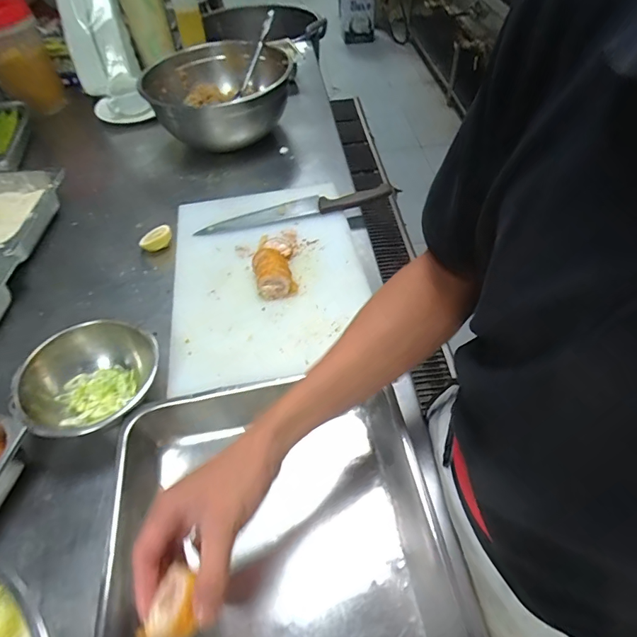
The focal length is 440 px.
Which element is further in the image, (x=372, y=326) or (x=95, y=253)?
(x=95, y=253)

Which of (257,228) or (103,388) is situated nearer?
(103,388)

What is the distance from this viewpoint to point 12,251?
759mm

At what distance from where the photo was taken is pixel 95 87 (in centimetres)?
136.1

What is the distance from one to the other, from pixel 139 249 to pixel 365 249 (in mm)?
411

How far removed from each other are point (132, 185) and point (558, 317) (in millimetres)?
1022

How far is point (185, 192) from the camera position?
3.120 feet

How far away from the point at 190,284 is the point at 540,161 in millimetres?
584

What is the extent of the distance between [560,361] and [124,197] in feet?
3.259

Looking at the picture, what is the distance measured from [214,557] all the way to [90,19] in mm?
1451

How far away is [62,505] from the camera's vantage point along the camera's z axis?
522mm

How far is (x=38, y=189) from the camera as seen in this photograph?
930mm

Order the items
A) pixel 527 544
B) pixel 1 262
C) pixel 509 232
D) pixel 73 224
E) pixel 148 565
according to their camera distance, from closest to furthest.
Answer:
pixel 509 232, pixel 527 544, pixel 148 565, pixel 1 262, pixel 73 224

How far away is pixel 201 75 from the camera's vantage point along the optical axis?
1.097 m

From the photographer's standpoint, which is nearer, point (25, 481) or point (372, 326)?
point (372, 326)

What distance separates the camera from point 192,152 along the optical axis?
3.511ft

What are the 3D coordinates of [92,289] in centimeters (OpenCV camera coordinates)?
(-38.3, -4.9, 74.4)

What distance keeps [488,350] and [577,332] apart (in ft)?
0.315

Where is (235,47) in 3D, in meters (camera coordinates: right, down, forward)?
(-0.199, -0.649, 1.053)

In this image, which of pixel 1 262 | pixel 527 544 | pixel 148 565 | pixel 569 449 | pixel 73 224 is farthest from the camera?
pixel 73 224

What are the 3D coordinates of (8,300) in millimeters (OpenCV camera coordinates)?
(-497, -29, 705)

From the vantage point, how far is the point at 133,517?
505 mm

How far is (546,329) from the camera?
0.222 m
